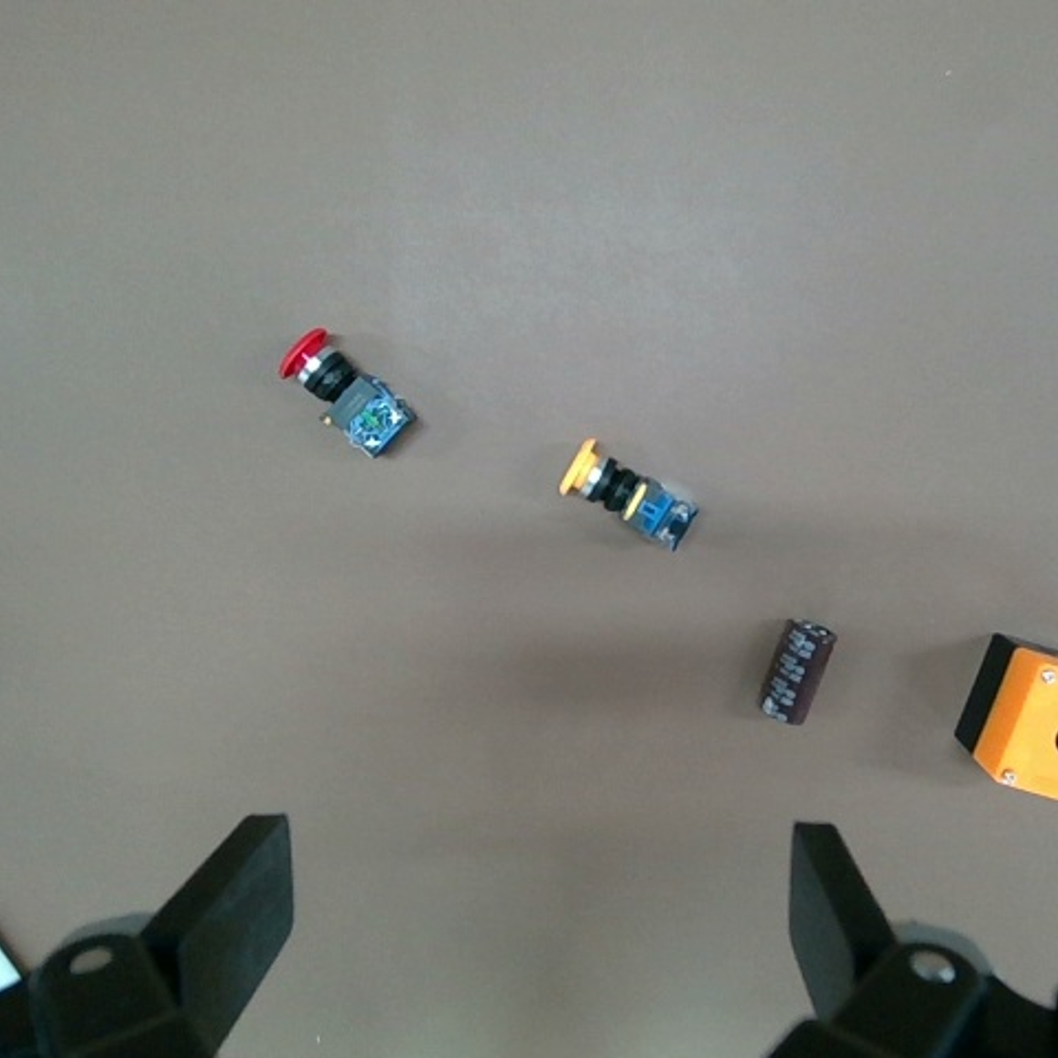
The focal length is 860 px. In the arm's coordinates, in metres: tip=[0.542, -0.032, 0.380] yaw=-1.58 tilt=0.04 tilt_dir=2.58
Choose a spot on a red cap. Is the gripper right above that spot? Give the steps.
Red cap: pixel (314, 340)
Spot straight below the gripper: (593, 538)
Error right in the image ≈ -0.161 m
Error up in the image ≈ 0.124 m
Image right, in the arm's axes = (cos(yaw), sin(yaw)) = (cos(-1.58), sin(-1.58)) = (-0.009, -1.000)
Image up, in the arm's axes = (-sin(yaw), cos(yaw)) = (1.000, -0.009)
Move = error right * image right + error up * image up = -0.161 * (-0.009, -1.000) + 0.124 * (1.000, -0.009) = (0.125, 0.160) m
Goal = tip + move = (0.542, -0.032) + (0.125, 0.160) = (0.667, 0.128) m
Length of the move = sqrt(0.125^2 + 0.160^2) = 0.203 m
Lined up (within 0.02 m)? 0.203 >= 0.02, so no
